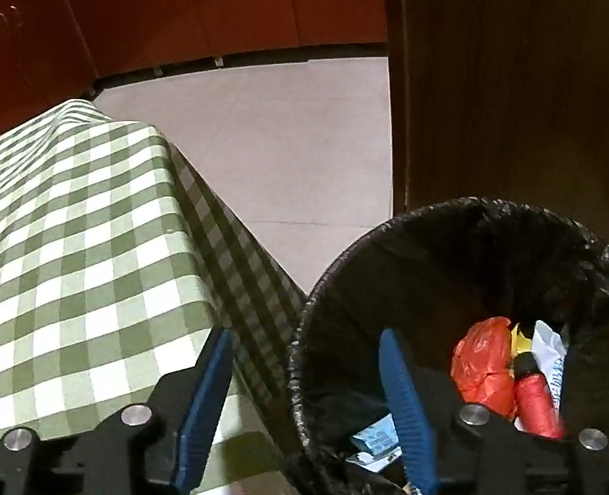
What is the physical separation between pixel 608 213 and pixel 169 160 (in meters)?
0.65

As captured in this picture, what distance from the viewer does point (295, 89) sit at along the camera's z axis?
1463 mm

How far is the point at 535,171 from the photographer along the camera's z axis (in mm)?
517

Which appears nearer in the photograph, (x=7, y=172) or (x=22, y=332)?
(x=22, y=332)

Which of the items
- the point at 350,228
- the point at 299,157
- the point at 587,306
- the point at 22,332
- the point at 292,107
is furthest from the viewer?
the point at 292,107

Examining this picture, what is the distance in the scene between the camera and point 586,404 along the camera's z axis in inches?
8.15

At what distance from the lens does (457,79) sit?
443 millimetres

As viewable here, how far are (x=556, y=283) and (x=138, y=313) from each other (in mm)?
257

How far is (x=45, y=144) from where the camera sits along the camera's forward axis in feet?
0.91

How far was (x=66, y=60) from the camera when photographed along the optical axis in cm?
152.3

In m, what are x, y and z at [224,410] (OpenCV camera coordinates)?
(-0.026, 0.053, 0.125)

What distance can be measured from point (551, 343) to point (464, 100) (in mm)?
331

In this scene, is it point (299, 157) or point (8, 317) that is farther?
point (299, 157)

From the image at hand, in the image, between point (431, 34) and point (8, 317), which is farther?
point (431, 34)

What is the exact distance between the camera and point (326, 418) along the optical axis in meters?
0.20

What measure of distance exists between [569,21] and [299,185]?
0.85 meters

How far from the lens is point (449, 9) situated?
1.235ft

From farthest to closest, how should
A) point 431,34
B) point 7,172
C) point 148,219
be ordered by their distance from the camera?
point 431,34, point 7,172, point 148,219

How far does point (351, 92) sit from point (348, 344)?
131.4 centimetres

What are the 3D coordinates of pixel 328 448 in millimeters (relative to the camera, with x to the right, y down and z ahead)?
(12, 99, 186)

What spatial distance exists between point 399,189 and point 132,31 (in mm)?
1578

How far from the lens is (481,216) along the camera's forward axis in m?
0.25

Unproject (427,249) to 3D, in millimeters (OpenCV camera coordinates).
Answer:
(80, 2, 259)
